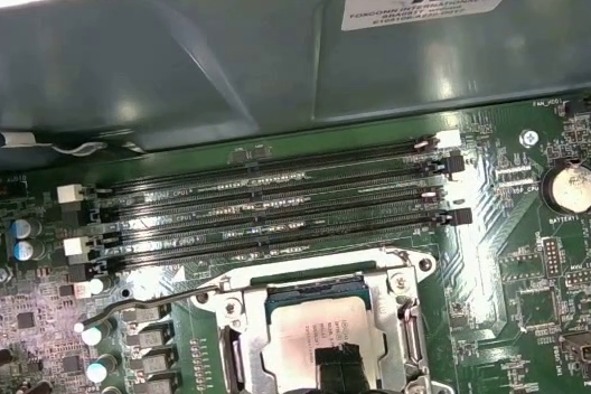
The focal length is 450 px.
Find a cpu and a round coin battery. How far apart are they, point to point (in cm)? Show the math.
Cpu: at (306, 331), depth ≈ 17.8 cm
Round coin battery: at (570, 186), depth ≈ 18.3 cm
Gap in the image plane ≈ 12.4 cm
Depth gap = 18.3 - 17.8 = 0.5 cm
Total distance = √(gap in the image plane² + depth gap²) = √(12.4² + 0.5²) = 12.4 cm
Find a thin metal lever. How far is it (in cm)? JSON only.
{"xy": [124, 306], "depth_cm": 18.4}
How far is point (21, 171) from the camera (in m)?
0.18
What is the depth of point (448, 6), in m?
0.08
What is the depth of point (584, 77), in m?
0.16
